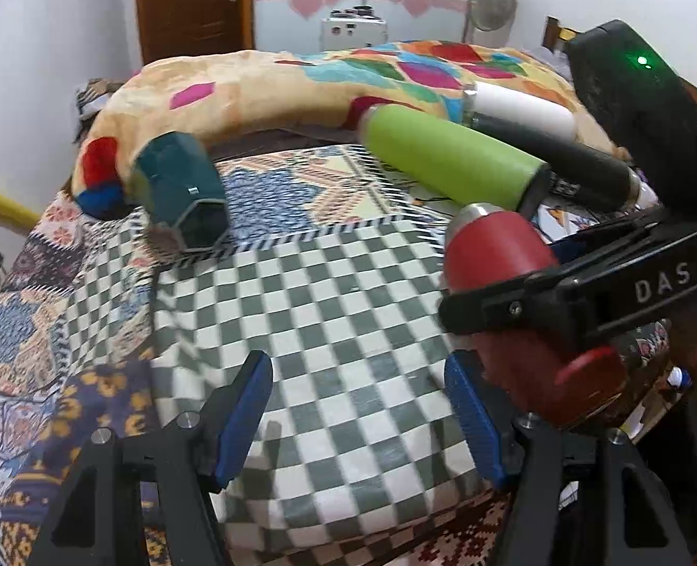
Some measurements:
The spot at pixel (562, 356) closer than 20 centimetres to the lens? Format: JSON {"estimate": true}
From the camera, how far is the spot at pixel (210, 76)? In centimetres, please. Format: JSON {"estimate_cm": 53.0}
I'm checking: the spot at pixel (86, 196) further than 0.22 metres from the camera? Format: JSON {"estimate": true}
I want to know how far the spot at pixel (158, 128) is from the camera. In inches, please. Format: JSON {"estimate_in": 18.0}
